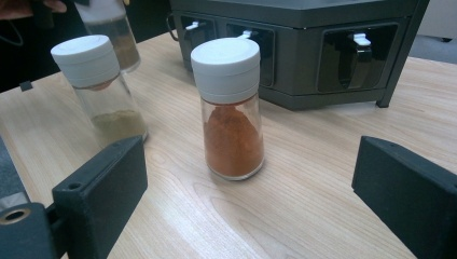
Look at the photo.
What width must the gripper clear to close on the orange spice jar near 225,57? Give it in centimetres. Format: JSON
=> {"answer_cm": 5.3}
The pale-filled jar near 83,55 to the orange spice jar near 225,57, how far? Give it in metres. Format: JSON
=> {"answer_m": 0.150}
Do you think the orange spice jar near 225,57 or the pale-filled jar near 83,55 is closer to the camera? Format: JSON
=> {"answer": "orange spice jar"}
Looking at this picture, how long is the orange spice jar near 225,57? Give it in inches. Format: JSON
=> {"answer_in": 5.6}
